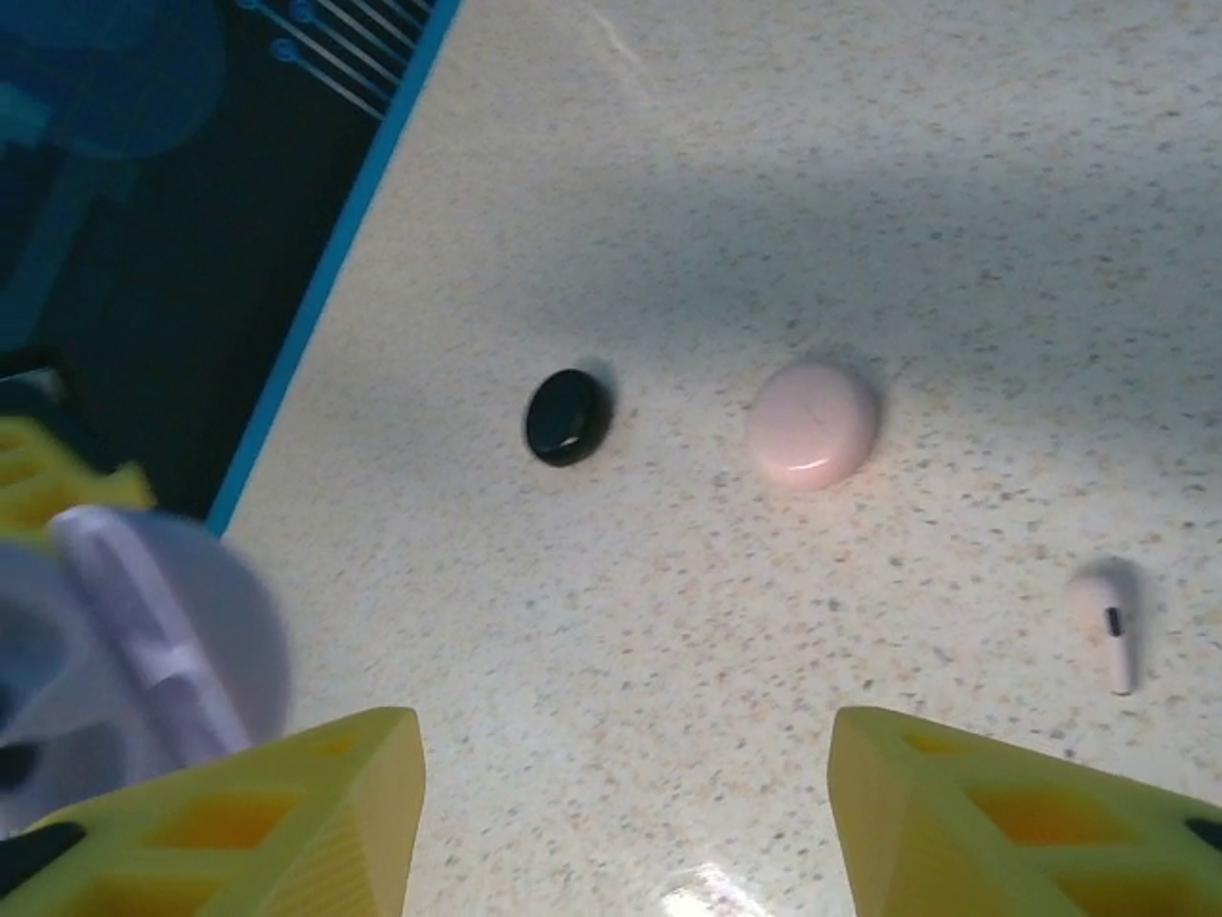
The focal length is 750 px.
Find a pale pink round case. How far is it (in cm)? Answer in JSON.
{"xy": [812, 423], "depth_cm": 26.9}
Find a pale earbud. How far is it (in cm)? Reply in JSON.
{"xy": [1110, 627], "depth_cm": 19.8}
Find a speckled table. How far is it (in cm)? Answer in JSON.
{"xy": [764, 191], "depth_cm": 34.4}
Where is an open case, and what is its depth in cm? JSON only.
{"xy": [134, 640], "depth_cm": 9.6}
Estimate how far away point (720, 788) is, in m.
0.271
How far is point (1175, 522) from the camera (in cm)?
20.6
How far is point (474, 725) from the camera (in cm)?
36.4
